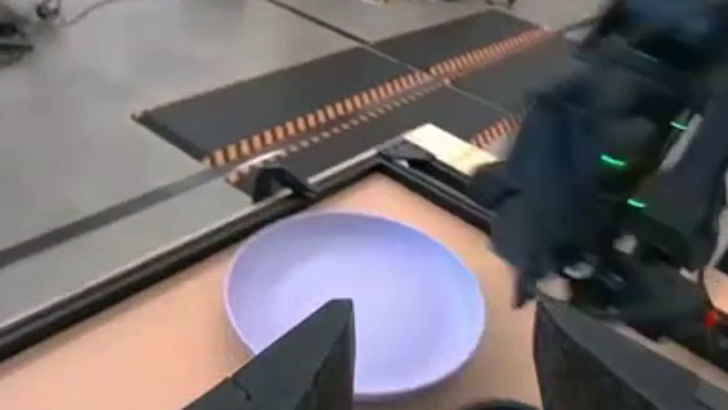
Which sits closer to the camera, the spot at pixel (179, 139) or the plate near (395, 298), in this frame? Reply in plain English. Closer: the plate near (395, 298)
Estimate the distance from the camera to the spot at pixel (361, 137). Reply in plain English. I'd say 290 cm.
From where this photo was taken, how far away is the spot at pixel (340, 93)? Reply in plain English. Roughly 324 cm.
